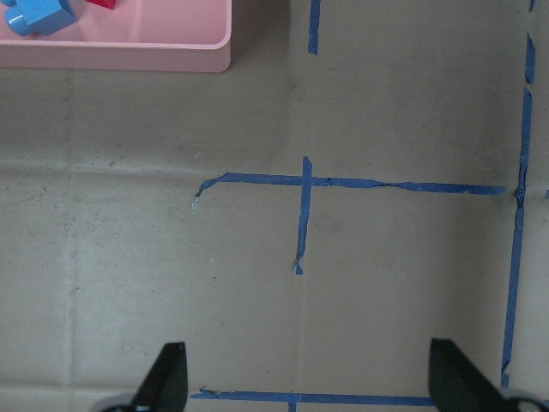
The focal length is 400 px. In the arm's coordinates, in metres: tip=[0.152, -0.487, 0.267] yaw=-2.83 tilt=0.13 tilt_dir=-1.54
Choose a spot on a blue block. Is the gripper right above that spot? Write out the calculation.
Blue block: at (45, 17)
Going straight down, the gripper lands at: (279, 262)
Error right in the picture ≈ -0.219 m
Error up in the picture ≈ 0.246 m
Picture right, in the arm's axes = (cos(yaw), sin(yaw)) = (cos(-2.83), sin(-2.83)) = (-0.952, -0.307)
Picture up, in the arm's axes = (-sin(yaw), cos(yaw)) = (0.307, -0.952)
Move = error right × picture right + error up × picture up = -0.219 × (-0.952, -0.307) + 0.246 × (0.307, -0.952) = (0.284, -0.167) m
Target = tip + move = (0.152, -0.487) + (0.284, -0.167) = (0.436, -0.654) m
Distance to move = √(0.284² + (-0.167)²) = 0.329 m
Lined up (within 0.02 m)? 0.329 ≥ 0.02, so no
